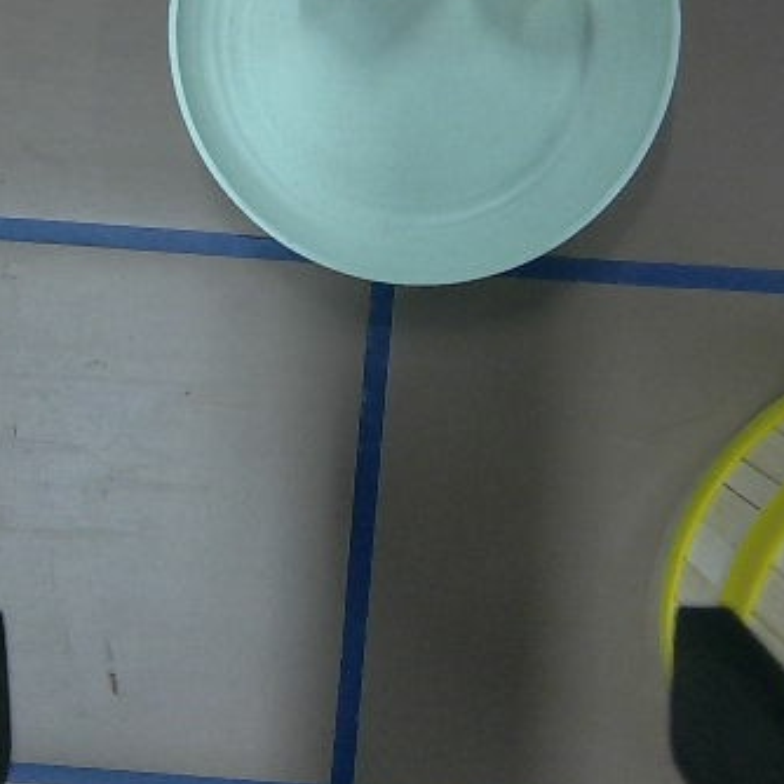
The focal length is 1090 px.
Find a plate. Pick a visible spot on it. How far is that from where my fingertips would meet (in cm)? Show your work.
Where the fingertips would meet: at (331, 635), depth ≈ 16.0 cm
Plate: at (426, 125), depth ≈ 45.2 cm
Ahead = object depth - fingertip depth = 45.2 - 16.0 = 29.2 cm
Right of the fingertips ≈ 6.1 cm
Down from the fingertips ≈ -10.6 cm
Total distance = sqrt(ahead^2 + right^2 + down^2) = sqrt(29.2^2 + 6.1^2 + (-10.6)^2) = 31.7 cm
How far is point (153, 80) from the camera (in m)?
0.456
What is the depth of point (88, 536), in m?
0.471
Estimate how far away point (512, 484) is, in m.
0.464
